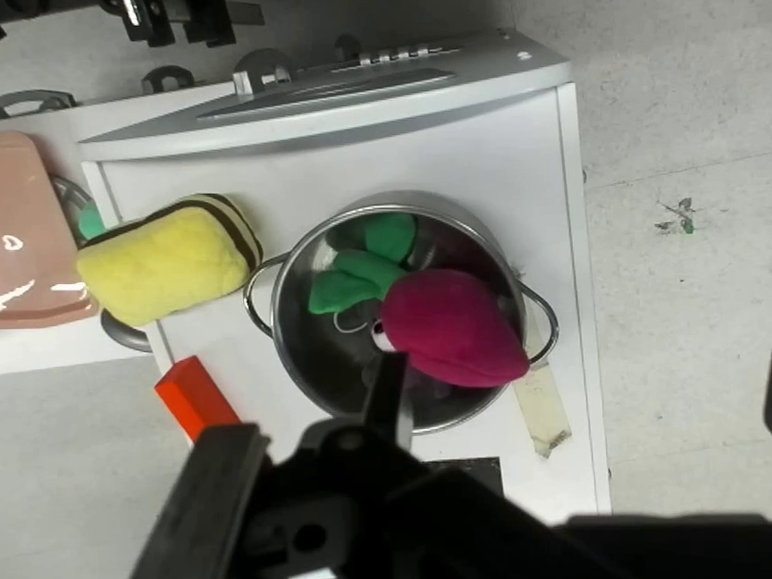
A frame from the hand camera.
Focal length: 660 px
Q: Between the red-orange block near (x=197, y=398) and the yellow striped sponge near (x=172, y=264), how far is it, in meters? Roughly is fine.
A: My estimate is 0.10 meters.
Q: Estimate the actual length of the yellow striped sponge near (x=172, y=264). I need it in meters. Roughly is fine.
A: About 0.08 meters.
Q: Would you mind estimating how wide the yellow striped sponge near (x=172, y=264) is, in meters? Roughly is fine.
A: Roughly 0.05 meters.
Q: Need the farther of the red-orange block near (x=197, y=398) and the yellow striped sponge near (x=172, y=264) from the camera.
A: The red-orange block is further away.
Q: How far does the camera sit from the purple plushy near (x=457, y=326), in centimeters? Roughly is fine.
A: I'd estimate 29 centimeters.
